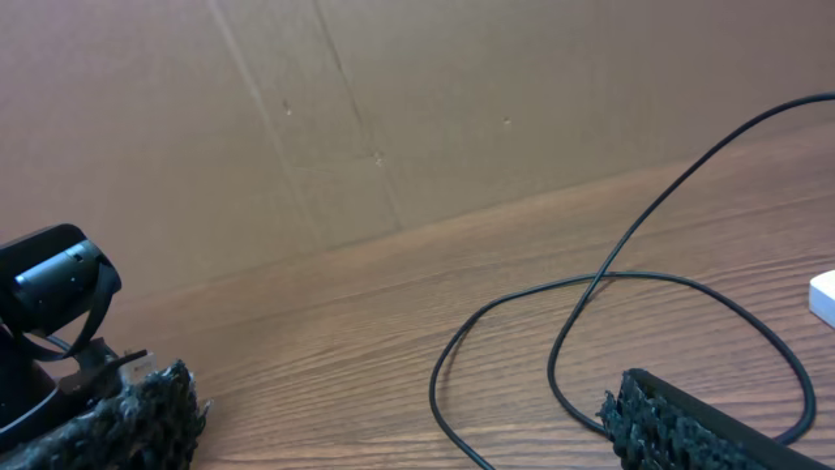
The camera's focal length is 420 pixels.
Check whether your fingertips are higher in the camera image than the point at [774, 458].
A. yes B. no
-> A
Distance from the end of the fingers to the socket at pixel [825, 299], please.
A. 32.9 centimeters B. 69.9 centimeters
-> A
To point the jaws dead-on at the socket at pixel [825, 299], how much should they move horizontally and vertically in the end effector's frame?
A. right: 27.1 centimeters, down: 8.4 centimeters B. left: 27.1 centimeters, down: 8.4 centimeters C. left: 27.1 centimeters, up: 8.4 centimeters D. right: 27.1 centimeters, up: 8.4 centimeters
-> A
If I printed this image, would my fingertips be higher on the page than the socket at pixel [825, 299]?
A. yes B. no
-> B
